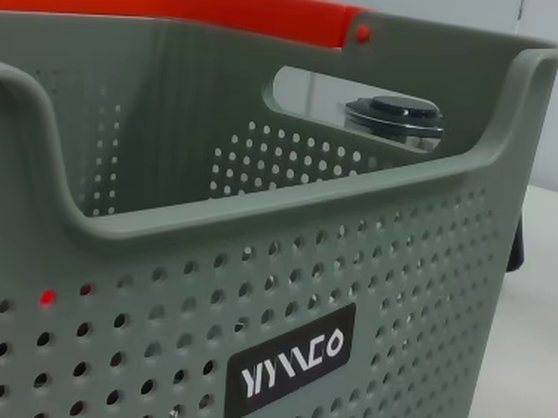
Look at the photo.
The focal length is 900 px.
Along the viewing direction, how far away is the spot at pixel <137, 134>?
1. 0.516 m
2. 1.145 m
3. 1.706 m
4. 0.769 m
1
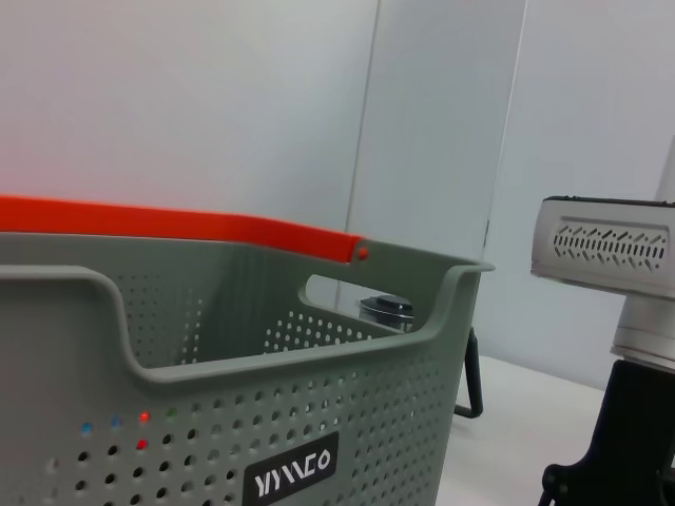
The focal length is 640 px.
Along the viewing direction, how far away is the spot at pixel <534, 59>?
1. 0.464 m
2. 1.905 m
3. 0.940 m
3
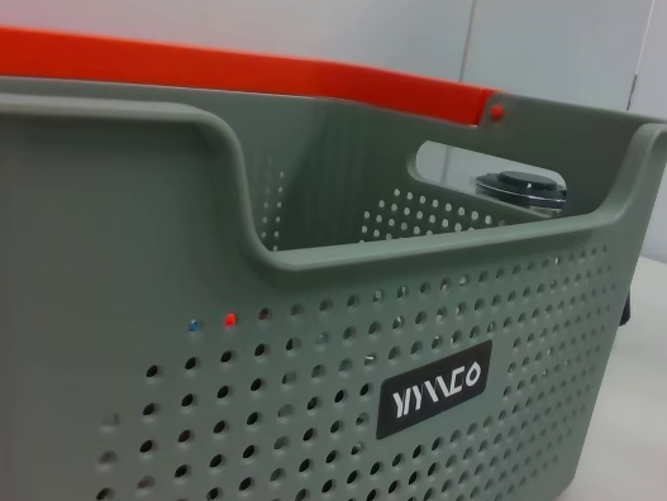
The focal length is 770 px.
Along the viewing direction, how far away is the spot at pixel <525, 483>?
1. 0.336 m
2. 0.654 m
1
